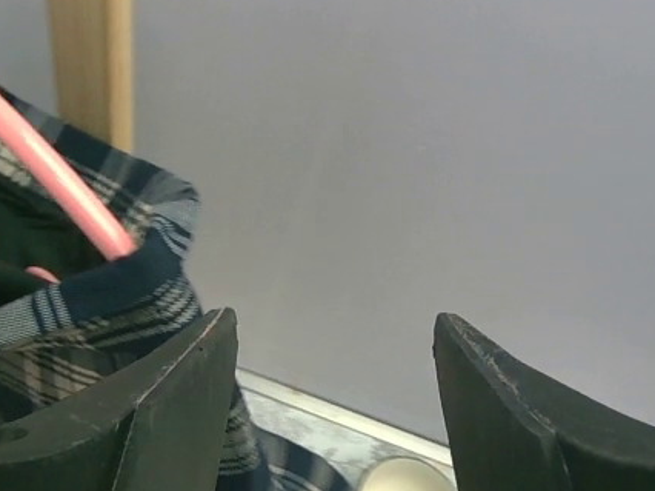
Query: Can you tell how far the surface at (394,120) is from the camera?
Result: about 49.3cm
Query: Compute the depth of the surface at (482,228) in camera coordinates.
Result: about 53.6cm
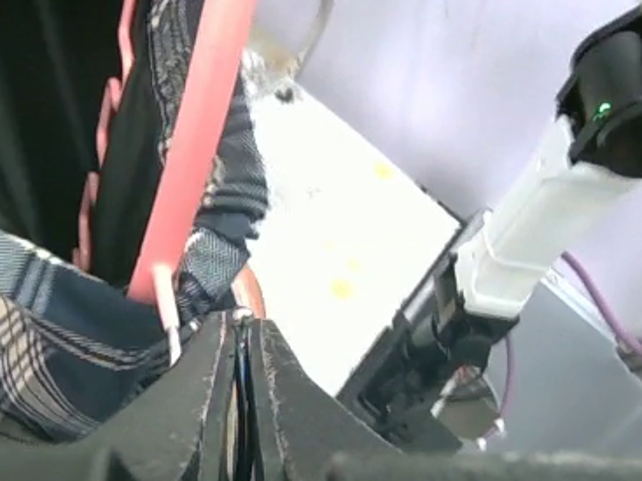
Query: Can you tell how far the surface at (448,72) is from the camera?
Result: about 88.6cm
Query: Compute the depth of the surface at (604,291) in camera coordinates.
Result: about 94.4cm
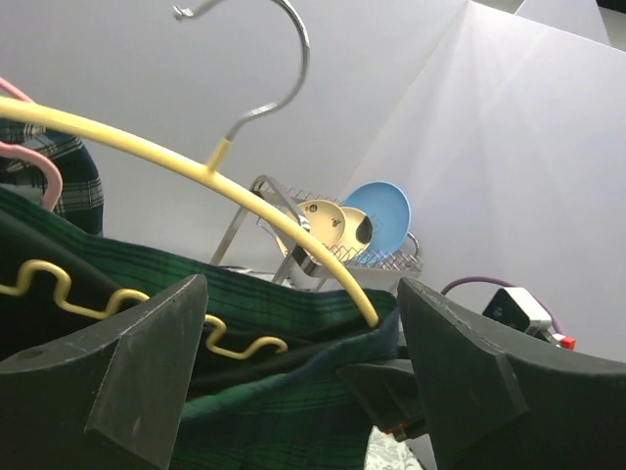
Query: Can you tell how far the surface at (318,107) is from the camera?
Result: about 98.9cm
Query: Compute the depth of the surface at (281,179) in camera coordinates.
Result: about 108.4cm
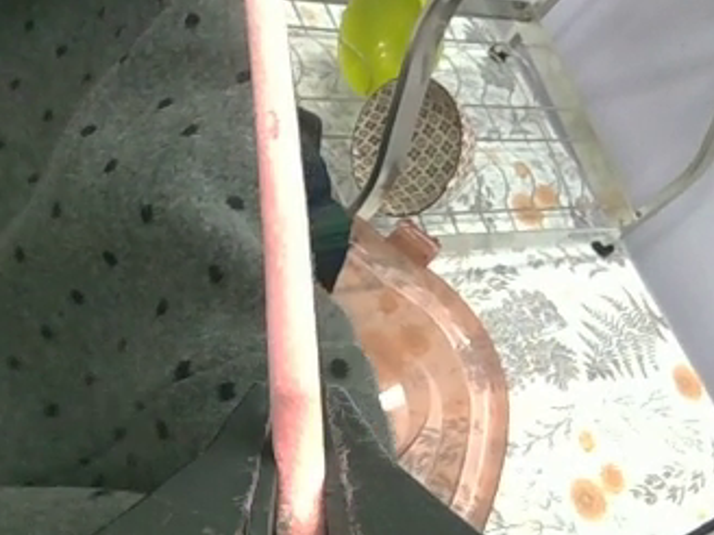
Query: Can you tell how far the surface at (523,179) is from the camera?
Result: about 92.7cm
Query: Compute the depth of the surface at (277,283) in camera coordinates.
Result: about 11.3cm
